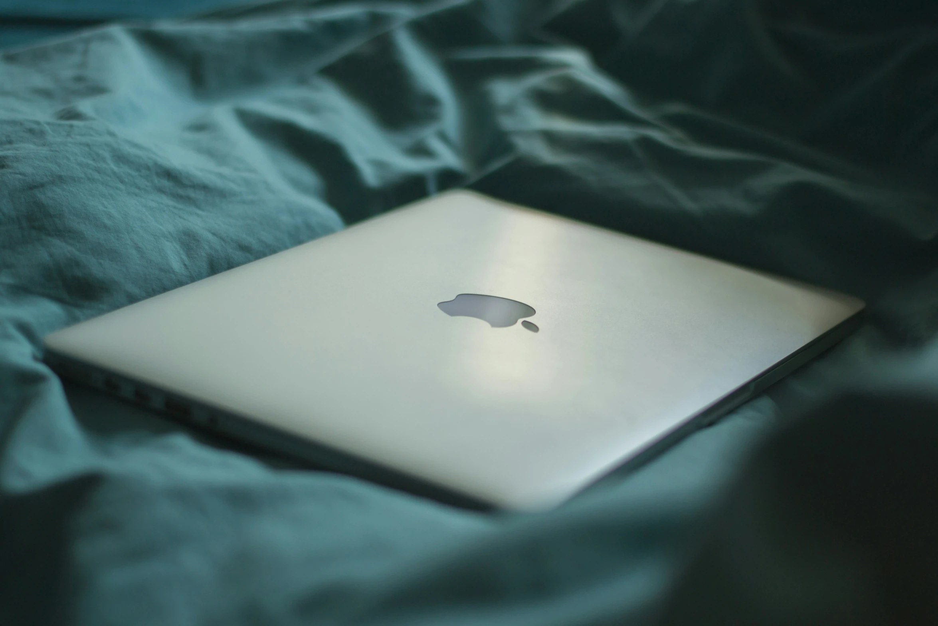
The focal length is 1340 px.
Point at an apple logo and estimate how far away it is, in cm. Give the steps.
Location: (489, 310)
Edge pixels: (437, 304), (539, 328)
Span in the image = √((539 - 437)² + (328 - 304)²) = 105 px
Real span ≈ 4.9 cm
Distance = focal length · real span / span in the image = 1340 · 4.9 / 105 = 62.5 cm
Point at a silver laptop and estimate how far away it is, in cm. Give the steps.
Location: (462, 349)
Edge pixels: (46, 355), (851, 326)
Span in the image = √((851 - 46)² + (355 - 326)²) = 806 px
Real span ≈ 35.6 cm
Distance = focal length · real span / span in the image = 1340 · 35.6 / 806 = 59.2 cm
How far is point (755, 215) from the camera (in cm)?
76.9
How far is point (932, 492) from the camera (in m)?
0.51
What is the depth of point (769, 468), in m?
0.49
